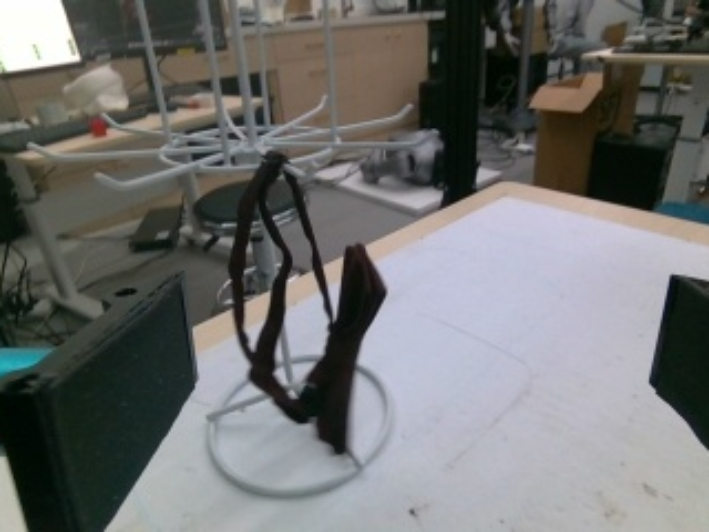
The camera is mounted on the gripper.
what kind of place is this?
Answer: a cluttered lab or workshop
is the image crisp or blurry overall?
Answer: blurry
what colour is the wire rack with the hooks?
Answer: The hooked wire rack is light grey.
I want to know how far point (670, 129) is from the strap seen at (309, 318). Round it.
Answer: about 392 cm
